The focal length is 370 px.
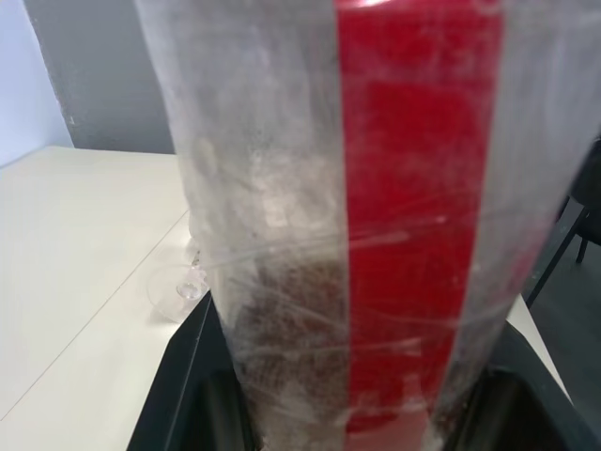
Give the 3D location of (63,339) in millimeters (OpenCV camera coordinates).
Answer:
(-212, 101, 328)

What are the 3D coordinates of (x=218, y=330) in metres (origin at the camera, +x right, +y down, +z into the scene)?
(-0.014, 0.018, 0.064)

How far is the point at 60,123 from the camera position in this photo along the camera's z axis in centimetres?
78.7

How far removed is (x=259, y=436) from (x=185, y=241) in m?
0.40

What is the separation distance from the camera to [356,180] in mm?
56

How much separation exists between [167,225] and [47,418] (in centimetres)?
24.9

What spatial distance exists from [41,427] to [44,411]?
13 mm

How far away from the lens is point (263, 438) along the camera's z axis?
64 millimetres

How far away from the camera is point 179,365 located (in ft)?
0.19

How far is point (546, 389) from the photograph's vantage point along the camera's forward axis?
61mm

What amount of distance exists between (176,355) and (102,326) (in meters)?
0.33

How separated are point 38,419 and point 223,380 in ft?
0.98

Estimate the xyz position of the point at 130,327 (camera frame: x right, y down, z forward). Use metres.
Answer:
(-0.156, 0.093, 0.339)

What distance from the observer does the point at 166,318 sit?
348 millimetres

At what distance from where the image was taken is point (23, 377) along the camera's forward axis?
11.66 inches

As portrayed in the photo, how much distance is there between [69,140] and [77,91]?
11.2 centimetres

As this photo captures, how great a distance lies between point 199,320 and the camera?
7.6cm

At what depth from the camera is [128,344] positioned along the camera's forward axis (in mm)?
324
